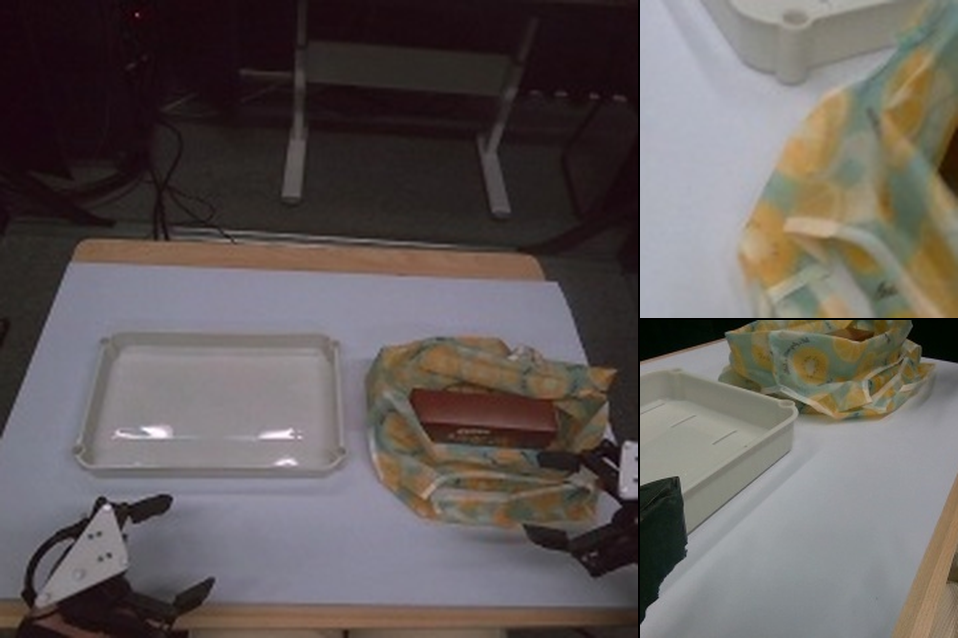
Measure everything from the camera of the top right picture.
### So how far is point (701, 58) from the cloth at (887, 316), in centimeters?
19 cm.

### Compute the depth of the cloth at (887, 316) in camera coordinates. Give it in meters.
0.22 m.

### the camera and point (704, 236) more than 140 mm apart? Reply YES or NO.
YES.

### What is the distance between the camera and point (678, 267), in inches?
10 in.

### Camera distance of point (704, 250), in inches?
10 in.

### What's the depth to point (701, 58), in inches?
14 in.

